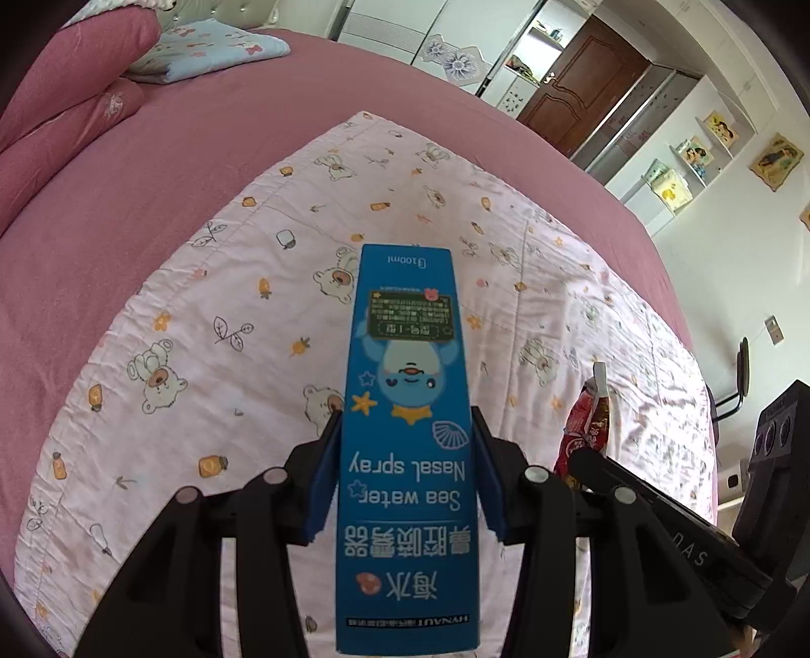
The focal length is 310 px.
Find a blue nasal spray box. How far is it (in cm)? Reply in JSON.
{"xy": [406, 579], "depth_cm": 7.5}
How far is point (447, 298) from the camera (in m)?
0.136
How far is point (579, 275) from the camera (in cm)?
45.6
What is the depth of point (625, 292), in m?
0.525
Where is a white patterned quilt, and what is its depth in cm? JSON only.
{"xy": [220, 366], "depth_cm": 20.6}
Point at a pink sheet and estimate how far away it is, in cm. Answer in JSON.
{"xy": [175, 190], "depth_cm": 25.7}
